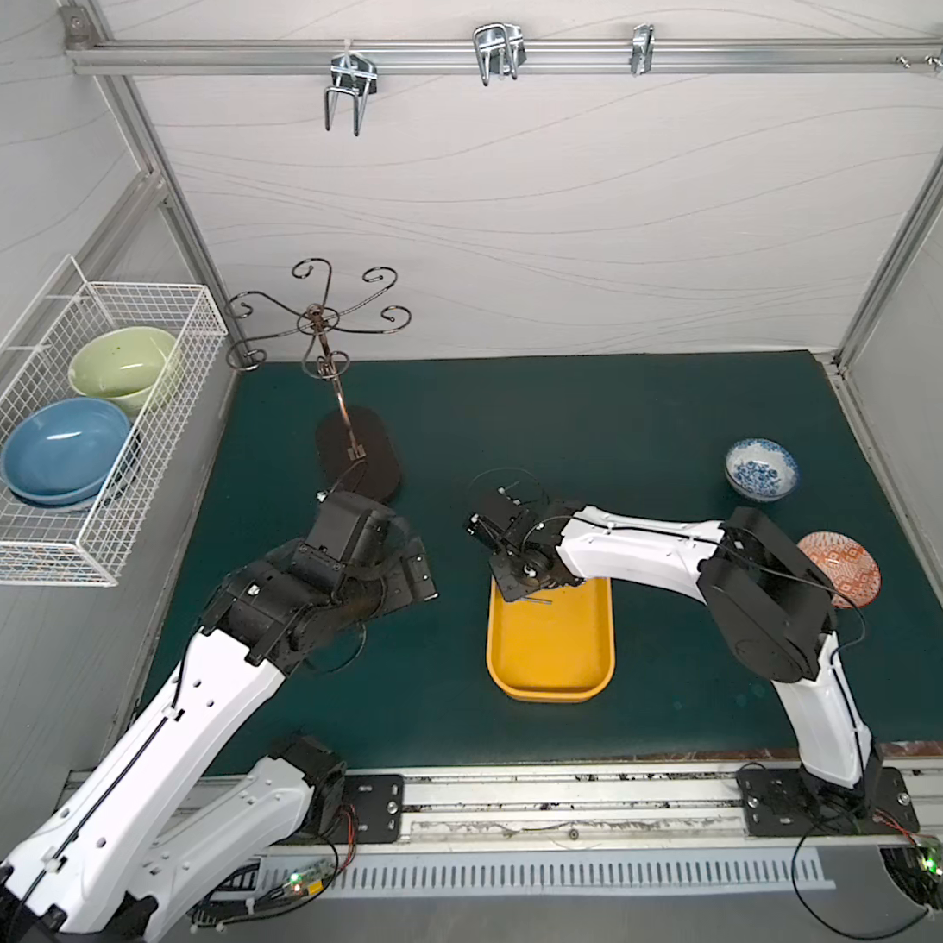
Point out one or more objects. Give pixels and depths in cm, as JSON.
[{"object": "blue white patterned bowl", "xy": [763, 470], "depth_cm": 105.9}, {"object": "bronze hook stand", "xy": [359, 455], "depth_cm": 107.2}]
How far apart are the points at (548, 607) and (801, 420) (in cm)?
59.5
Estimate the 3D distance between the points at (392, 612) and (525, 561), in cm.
15.0
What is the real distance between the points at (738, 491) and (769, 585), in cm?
45.6
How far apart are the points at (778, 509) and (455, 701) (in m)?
0.58
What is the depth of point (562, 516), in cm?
69.9
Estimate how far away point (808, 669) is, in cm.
53.1
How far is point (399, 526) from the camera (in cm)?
59.1
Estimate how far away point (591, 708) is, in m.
0.83
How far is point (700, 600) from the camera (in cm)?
52.3
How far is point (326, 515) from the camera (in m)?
0.56
